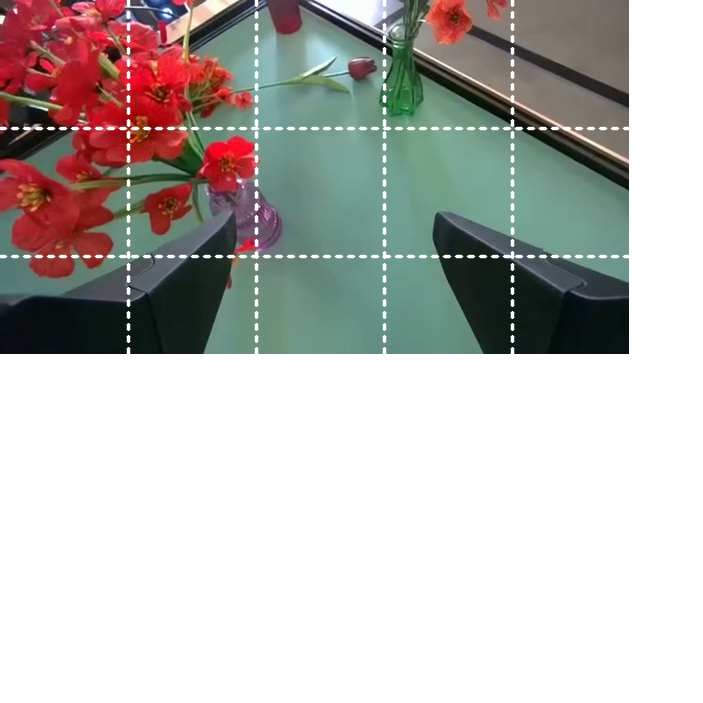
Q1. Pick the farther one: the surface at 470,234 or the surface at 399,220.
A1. The surface at 399,220

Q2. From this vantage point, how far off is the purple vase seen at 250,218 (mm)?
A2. 366 mm

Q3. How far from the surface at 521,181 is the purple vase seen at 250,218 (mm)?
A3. 334 mm

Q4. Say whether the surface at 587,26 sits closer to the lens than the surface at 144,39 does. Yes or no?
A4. No

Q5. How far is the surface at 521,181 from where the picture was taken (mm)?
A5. 392 mm

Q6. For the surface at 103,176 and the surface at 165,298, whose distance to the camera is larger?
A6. The surface at 103,176

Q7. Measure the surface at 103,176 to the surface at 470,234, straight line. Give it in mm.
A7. 174 mm

